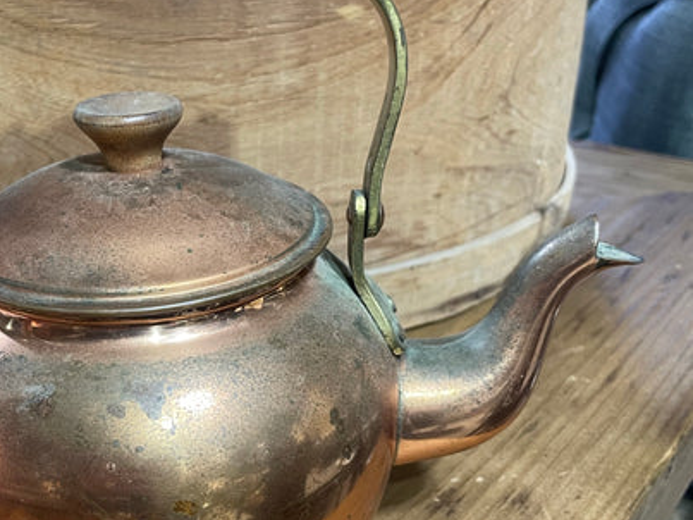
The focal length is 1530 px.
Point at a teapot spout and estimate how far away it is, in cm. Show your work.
Position in the image: (494, 350)
Edges: (396, 462), (597, 221)
Size in pixels = sqrt((597 - 396)**2 + (462 - 221)**2) = 314 px
Real size ~ 9.6 cm
Depth = focal length * real size / size in pixels = 1530 * 9.6 / 314 = 46.8 cm
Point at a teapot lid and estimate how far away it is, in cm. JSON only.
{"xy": [134, 228], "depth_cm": 40.4}
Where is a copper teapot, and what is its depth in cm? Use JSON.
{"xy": [167, 314], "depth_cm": 39.4}
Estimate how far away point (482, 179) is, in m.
0.624
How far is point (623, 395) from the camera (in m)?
0.591
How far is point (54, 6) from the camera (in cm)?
54.4
